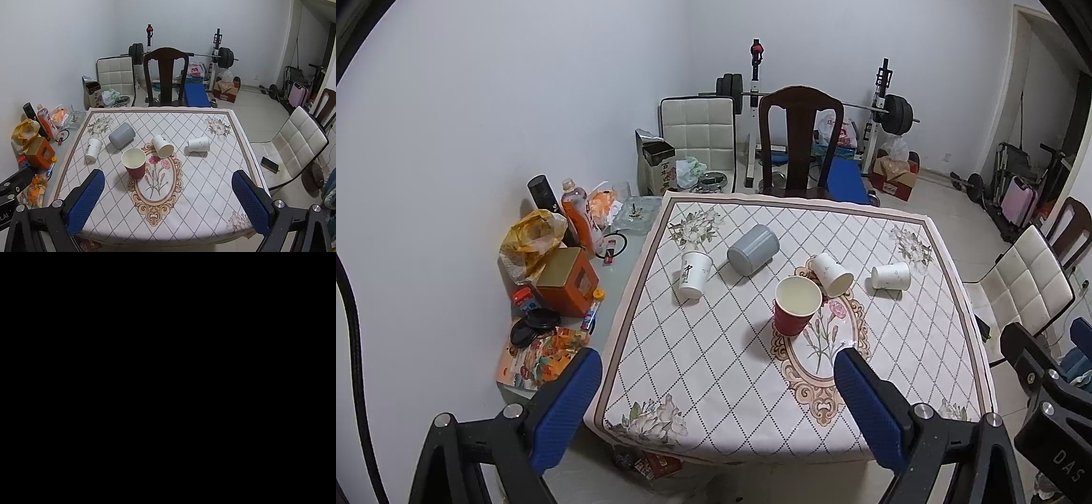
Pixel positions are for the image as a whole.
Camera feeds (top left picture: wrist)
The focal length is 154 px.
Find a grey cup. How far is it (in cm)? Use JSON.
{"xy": [122, 135], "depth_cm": 64.7}
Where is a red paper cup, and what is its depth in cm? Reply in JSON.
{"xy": [135, 162], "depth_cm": 51.4}
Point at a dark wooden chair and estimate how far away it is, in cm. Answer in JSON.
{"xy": [166, 75], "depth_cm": 138.4}
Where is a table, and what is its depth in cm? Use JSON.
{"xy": [201, 197], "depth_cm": 51.7}
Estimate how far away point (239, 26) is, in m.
1.900
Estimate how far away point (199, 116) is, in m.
0.866
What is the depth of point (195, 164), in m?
0.627
